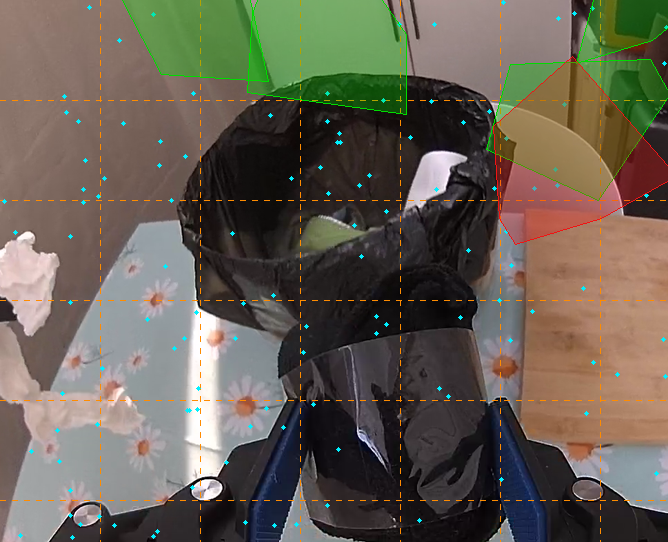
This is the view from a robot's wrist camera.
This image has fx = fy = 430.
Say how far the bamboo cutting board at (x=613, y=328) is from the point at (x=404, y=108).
Around 27.6 centimetres
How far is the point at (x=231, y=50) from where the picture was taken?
Around 116.9 centimetres
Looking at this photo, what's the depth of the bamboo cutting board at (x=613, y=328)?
Around 31.0 centimetres
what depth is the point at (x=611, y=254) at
Around 35.6 centimetres
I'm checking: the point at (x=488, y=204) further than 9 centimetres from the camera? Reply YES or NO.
YES
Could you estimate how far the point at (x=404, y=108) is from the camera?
Around 37.0 centimetres
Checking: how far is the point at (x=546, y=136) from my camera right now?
Around 45.1 centimetres
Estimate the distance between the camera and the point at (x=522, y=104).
Around 120.5 centimetres
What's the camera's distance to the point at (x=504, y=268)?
Around 40.5 centimetres
